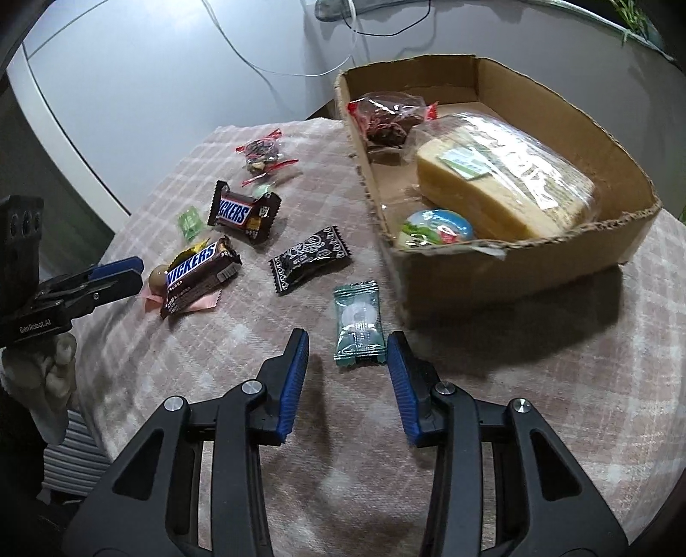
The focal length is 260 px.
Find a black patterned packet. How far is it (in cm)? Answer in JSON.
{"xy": [309, 259], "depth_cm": 15.7}
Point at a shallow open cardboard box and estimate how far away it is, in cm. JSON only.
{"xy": [514, 274], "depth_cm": 8.3}
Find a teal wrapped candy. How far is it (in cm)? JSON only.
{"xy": [359, 321], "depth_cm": 13.1}
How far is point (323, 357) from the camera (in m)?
0.130
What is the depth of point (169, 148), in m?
0.354
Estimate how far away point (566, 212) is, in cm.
9.4
